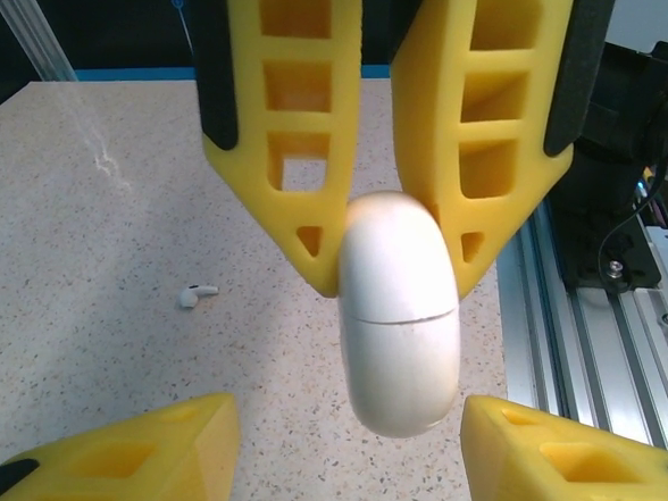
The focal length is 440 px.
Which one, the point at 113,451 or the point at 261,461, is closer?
the point at 113,451

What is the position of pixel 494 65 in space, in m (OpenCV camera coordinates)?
(0.025, -0.029, 0.070)

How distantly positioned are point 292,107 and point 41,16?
830 mm

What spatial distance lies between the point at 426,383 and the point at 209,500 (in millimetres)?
43

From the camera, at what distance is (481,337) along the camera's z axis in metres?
0.321

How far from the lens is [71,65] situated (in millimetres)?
761

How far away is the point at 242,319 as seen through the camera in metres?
0.355

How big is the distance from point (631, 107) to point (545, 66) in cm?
28.2

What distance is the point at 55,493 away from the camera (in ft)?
0.187

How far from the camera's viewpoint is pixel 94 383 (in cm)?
32.9

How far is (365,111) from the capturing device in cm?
55.7

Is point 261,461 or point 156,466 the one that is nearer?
point 156,466

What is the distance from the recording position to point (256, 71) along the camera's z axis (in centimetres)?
6.7

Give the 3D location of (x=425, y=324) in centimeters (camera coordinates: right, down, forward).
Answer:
(1.4, 1.2, 6.9)

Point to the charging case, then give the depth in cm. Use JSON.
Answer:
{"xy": [397, 325], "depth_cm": 6.9}

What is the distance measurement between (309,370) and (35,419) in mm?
197

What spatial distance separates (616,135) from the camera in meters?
0.303

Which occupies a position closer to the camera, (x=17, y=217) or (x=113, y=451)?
(x=113, y=451)
